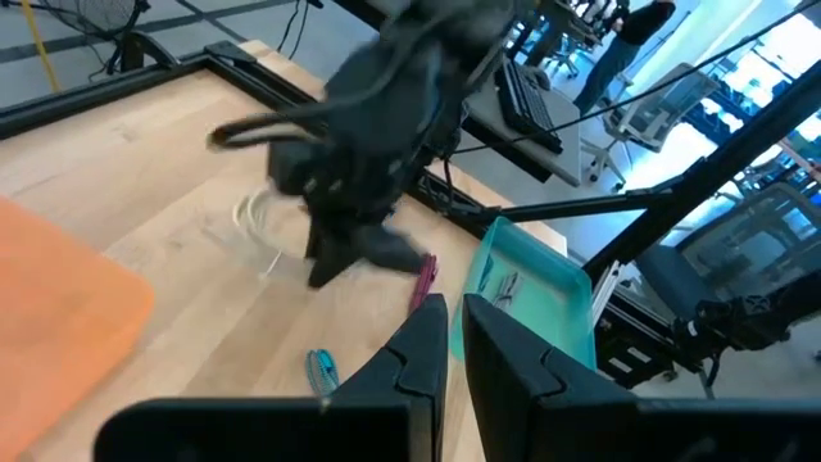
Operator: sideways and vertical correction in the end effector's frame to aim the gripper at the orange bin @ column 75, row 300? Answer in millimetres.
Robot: 300 millimetres left, then 117 millimetres down.
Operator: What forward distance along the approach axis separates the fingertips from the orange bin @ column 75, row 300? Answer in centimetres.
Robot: Around 21.3 centimetres.
